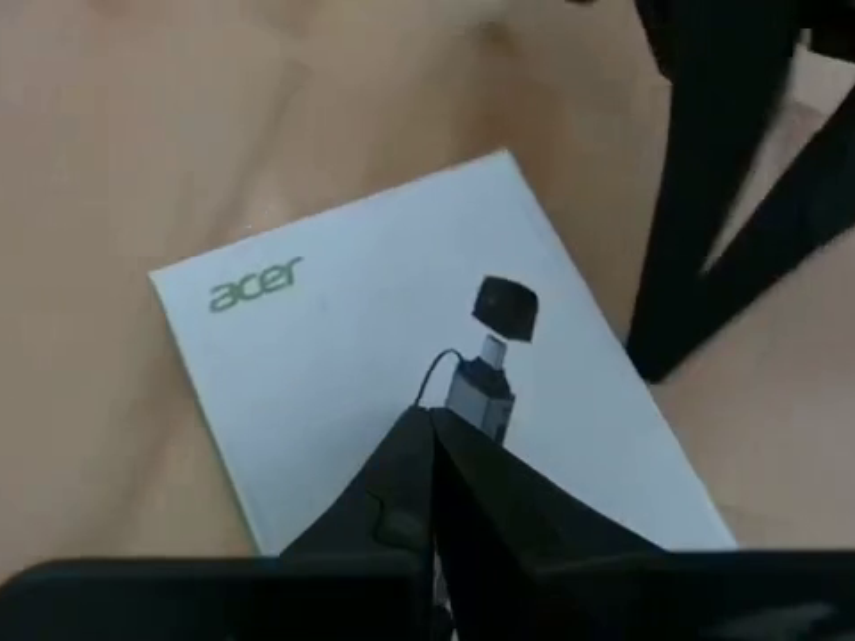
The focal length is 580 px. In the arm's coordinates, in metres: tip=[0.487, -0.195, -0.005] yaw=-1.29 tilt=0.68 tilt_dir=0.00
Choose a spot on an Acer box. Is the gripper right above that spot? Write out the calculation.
Acer box: at (383, 339)
Spot straight below the gripper: (423, 425)
Gap right in the image ≈ -0.011 m
Gap up in the image ≈ 0.013 m
Image right, in the arm's axes = (cos(yaw), sin(yaw)) = (cos(-1.29), sin(-1.29)) = (0.277, -0.961)
Image up, in the arm's axes = (-sin(yaw), cos(yaw)) = (0.961, 0.277)
Move = gap right · image right + gap up · image up = -0.011 · (0.277, -0.961) + 0.013 · (0.961, 0.277) = (0.009, 0.014) m
Goal = tip + move = (0.487, -0.195) + (0.009, 0.014) = (0.496, -0.181) m
Length of the move = √(0.009² + 0.014²) = 0.017 m
Lined up (within 0.02 m)? 0.017 < 0.02, so yes
